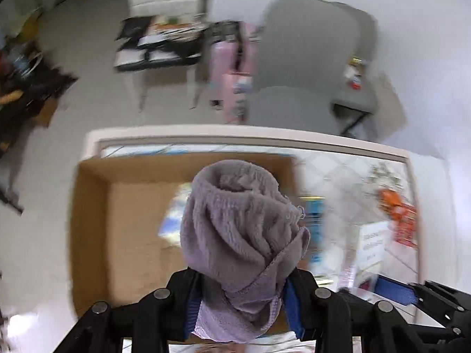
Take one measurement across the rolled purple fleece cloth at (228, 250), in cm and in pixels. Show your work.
Real size ≈ 5.5 cm
Edges: (180, 237), (295, 269)
Apparent size = sqrt((295 - 180)^2 + (269 - 237)^2) = 119 px
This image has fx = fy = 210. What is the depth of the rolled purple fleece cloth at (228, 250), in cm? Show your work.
Distance from the camera = focal length * real size / apparent size = 210 * 5.5 / 119 = 9.7 cm
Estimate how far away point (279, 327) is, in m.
0.253
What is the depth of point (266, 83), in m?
0.803
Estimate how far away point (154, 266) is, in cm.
33.6
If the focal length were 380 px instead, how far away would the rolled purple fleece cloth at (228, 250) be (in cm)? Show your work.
Distance from the camera = focal length * real size / apparent size = 380 * 5.5 / 119 = 17.6 cm
